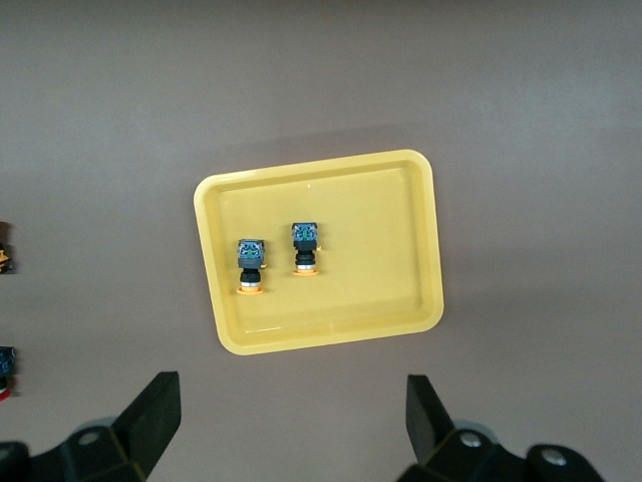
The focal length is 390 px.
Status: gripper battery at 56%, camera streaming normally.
Estimate depth: the yellow tray at x=402, y=301. I need it in mm.
Approx. 594 mm
Depth estimate for point x=11, y=182, please. I need it in mm.
Approx. 558 mm
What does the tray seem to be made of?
It looks like it is made of smooth, slightly shiny plastic.
Work out how far point x=163, y=136 is from the camera's viewpoint. I need it in mm.
Approx. 552 mm
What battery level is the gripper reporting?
56%
I'd like to know the distance between point x=517, y=87 and the yellow tray at x=402, y=301. I need it in mm.
Approx. 350 mm
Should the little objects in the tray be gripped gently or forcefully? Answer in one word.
Gently
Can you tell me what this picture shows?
Seen from above, a yellow tray holding two small blue, black and orange objects sits on a plain grey surface, with black gripper fingers at the bottom and parts of other small objects at the left edge.
